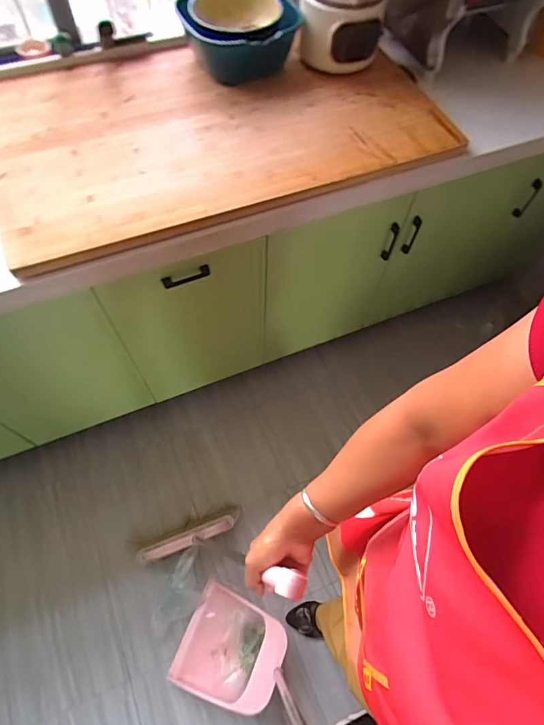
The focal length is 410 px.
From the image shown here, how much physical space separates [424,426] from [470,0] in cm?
108.6

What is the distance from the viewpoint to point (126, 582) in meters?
1.126

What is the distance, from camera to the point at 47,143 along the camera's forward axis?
859mm

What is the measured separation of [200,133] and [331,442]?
102.3cm

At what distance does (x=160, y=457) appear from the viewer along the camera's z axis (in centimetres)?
137.0

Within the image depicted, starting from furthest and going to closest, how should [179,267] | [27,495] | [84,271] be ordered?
[27,495], [179,267], [84,271]

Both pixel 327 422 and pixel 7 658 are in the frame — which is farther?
pixel 327 422

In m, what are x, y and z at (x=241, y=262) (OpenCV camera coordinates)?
(-0.070, -0.224, 0.949)

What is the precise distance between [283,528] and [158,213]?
2.023 feet

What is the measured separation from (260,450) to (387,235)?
0.791 meters

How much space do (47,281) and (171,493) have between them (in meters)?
0.820

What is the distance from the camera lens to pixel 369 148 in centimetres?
90.6

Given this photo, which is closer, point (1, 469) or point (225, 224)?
point (225, 224)

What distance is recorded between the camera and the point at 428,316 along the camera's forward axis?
62.72 inches

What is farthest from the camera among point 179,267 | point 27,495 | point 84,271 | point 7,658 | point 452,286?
point 452,286

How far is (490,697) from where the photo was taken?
7.20 inches

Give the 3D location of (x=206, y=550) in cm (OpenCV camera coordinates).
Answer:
(-19.4, 56.4, 116.6)

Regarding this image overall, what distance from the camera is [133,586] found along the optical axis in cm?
111.9

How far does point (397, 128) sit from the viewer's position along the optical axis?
958 mm

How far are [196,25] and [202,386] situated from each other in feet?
3.021

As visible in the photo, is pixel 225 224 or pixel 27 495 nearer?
pixel 225 224

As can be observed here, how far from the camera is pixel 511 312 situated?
65.00 inches

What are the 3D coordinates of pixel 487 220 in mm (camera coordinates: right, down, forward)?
(641, -416, 1257)
